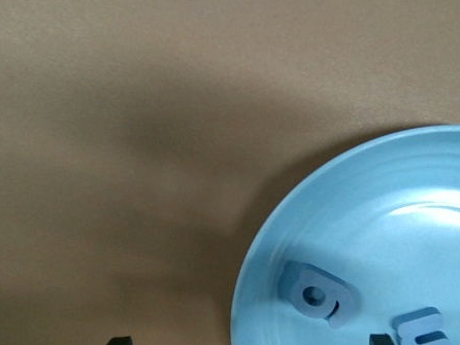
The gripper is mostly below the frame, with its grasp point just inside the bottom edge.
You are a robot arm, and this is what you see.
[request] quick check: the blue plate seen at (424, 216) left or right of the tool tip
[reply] It's right for the blue plate seen at (424, 216).
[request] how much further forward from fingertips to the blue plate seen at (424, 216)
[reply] About 3.6 cm.
